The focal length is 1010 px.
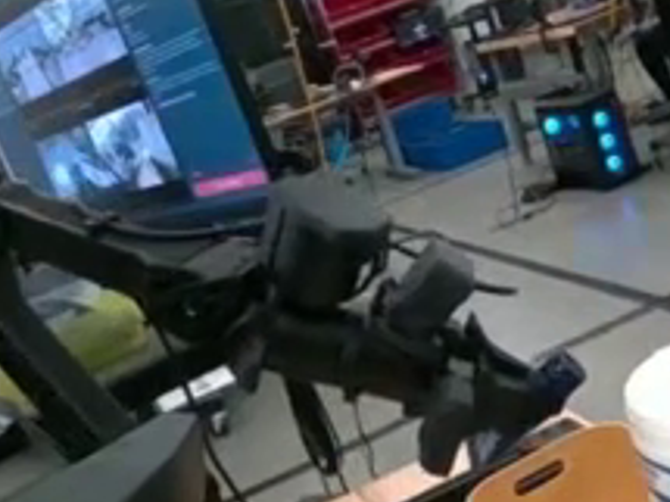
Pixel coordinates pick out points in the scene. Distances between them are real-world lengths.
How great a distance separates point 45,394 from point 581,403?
241.3 centimetres

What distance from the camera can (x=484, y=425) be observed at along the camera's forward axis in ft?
2.215

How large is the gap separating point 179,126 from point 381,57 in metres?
4.653

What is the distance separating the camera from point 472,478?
3.016 ft

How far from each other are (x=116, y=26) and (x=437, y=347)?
714 mm

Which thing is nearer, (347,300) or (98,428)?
(347,300)

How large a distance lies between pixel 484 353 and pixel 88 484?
625 mm

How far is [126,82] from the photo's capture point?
126.1cm

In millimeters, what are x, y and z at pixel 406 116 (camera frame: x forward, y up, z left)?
(5980, 781, -427)

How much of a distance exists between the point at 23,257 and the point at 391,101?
536.2 cm

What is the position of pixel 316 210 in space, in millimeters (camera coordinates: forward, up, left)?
(640, 25, 11)

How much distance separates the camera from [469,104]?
5.941 meters

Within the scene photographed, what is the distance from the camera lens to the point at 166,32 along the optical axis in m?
1.151

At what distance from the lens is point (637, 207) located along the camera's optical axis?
473.2cm

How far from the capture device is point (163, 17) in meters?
1.143

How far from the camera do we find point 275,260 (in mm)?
651

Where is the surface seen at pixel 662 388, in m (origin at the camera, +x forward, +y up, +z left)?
(0.523, -0.072, -0.172)

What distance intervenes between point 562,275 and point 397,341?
3.587 m

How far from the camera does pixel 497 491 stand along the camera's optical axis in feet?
2.554
